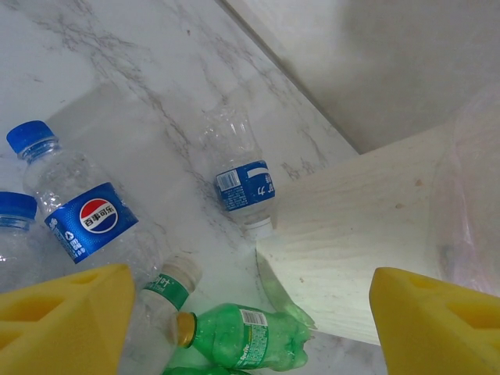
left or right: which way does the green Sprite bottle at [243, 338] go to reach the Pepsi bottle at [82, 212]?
left
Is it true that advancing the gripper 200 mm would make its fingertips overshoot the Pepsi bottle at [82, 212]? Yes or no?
yes
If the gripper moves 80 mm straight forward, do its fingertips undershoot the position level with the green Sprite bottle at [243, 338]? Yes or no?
yes
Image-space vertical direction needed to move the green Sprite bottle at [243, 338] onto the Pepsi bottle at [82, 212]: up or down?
up
